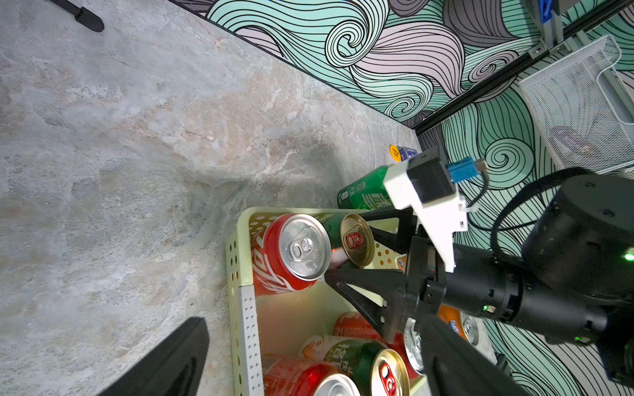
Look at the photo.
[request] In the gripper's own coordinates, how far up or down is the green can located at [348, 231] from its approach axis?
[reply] 4.2 cm down
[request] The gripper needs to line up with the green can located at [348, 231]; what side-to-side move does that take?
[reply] 3.7 cm to the right
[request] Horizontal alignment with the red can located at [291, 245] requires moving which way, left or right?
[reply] Left
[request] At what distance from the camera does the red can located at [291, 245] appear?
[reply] 18.3 cm
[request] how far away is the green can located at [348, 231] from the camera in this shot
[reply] 23.0 cm
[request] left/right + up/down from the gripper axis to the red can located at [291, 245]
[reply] 1.8 cm to the left; 2.5 cm down
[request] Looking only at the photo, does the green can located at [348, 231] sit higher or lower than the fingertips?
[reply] Higher
